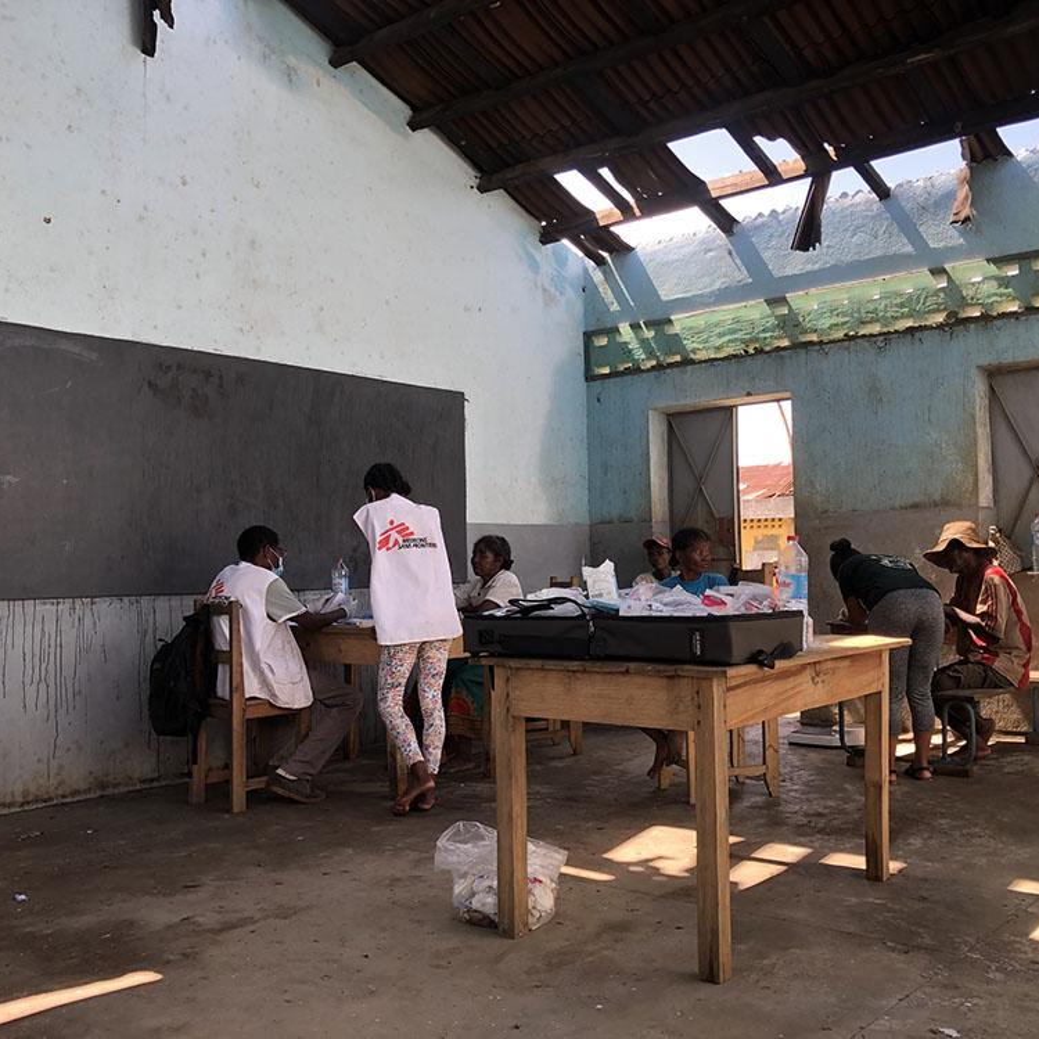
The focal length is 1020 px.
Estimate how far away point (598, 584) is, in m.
3.45
